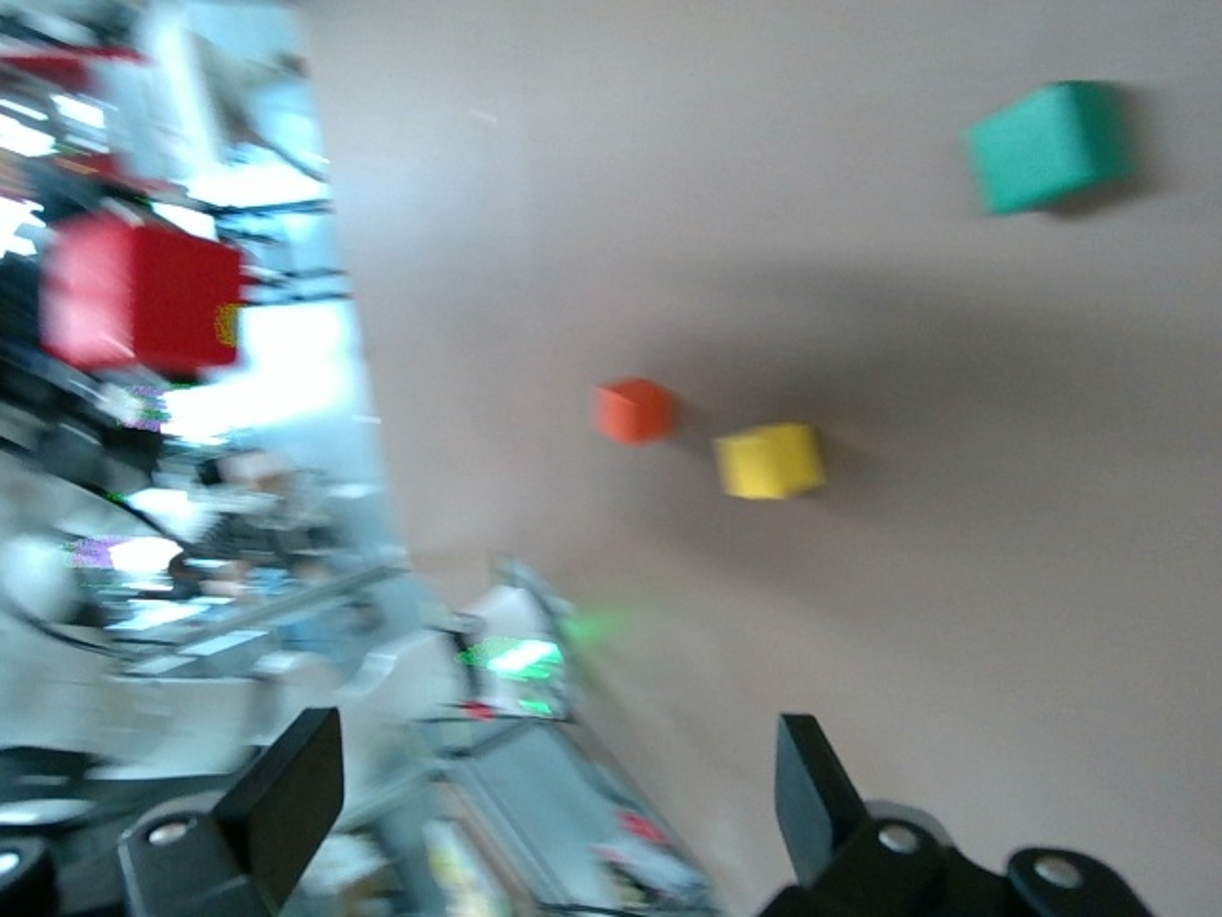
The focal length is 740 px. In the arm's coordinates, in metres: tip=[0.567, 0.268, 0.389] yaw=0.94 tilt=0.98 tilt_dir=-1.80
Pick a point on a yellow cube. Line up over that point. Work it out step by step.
Yellow cube: pixel (770, 461)
Spot straight below the gripper: (1207, 374)
Offset right in the picture ~ -0.242 m
Offset up in the picture ~ -0.128 m
Picture right, in the arm's axes = (cos(yaw), sin(yaw)) = (cos(0.94), sin(0.94)) = (0.590, 0.808)
Picture up, in the arm's axes = (-sin(yaw), cos(yaw)) = (-0.808, 0.590)
Move = offset right * picture right + offset up * picture up = -0.242 * (0.590, 0.808) + (-0.128) * (-0.808, 0.590) = (-0.039, -0.271) m
New position = tip + move = (0.567, 0.268) + (-0.039, -0.271) = (0.528, -0.003) m
Distance to move = sqrt((-0.039)**2 + (-0.271)**2) = 0.274 m
Lined up to begin with (within 0.02 m)? 0.274 >= 0.02, so no
